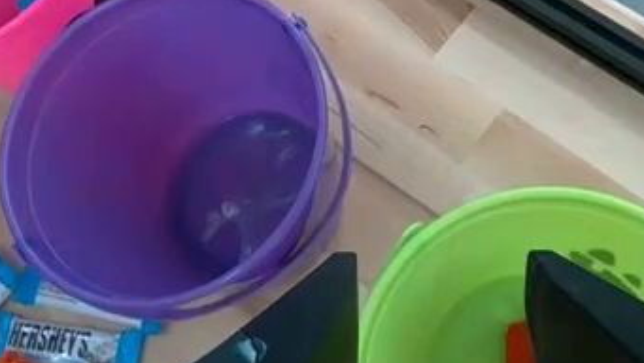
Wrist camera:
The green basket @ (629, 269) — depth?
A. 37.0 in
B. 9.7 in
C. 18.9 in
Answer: B. 9.7 in
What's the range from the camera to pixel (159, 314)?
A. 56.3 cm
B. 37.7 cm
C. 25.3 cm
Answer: C. 25.3 cm
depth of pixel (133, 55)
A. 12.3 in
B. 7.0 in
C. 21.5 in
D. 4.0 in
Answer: A. 12.3 in
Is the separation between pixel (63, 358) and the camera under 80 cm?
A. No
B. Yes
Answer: B. Yes
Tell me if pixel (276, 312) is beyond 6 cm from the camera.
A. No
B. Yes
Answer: B. Yes
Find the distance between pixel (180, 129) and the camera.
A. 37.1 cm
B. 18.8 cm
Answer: A. 37.1 cm
